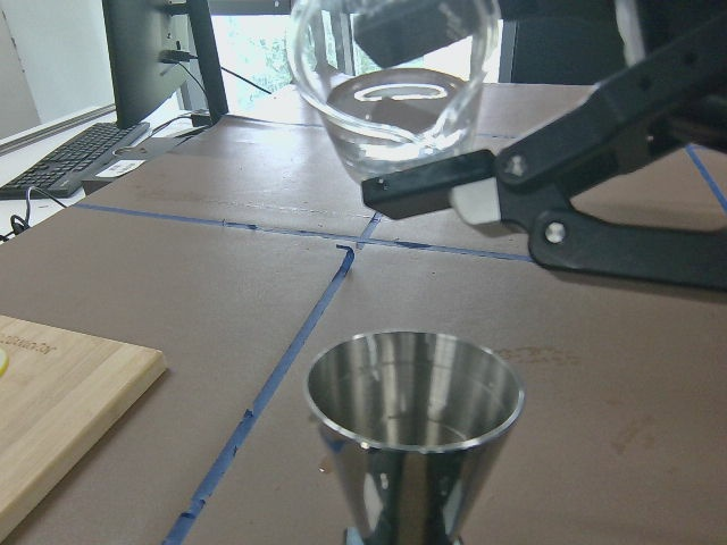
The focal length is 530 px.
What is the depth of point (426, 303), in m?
0.478
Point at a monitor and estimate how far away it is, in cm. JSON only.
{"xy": [144, 28], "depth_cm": 90.0}
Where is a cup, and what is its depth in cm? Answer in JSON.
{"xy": [390, 70], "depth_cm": 14.8}
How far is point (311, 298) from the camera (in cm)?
49.2
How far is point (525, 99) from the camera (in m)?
1.075
